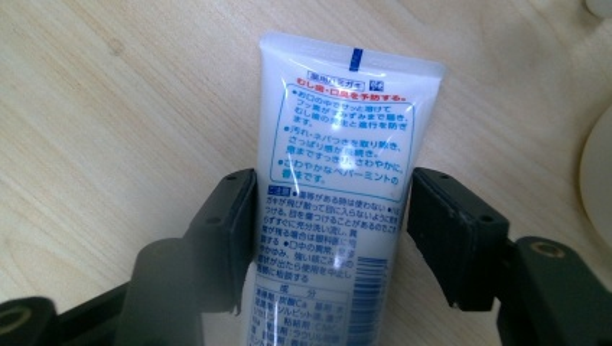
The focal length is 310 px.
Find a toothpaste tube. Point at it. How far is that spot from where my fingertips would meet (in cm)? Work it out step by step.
Where the fingertips would meet: pixel (330, 190), depth ~ 11.2 cm
Toothpaste tube: pixel (339, 209), depth ~ 8.3 cm
Forward = object depth - fingertip depth = 8.3 - 11.2 = -2.9 cm
Right of the fingertips ~ 0.0 cm
Down from the fingertips ~ 0.3 cm
Total distance = sqrt(forward**2 + right**2 + down**2) = sqrt((-2.9)**2 + 0.0**2 + 0.3**2) = 2.9 cm
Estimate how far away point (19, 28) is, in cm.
11.5
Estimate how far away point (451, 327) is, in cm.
11.6
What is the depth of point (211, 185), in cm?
11.5
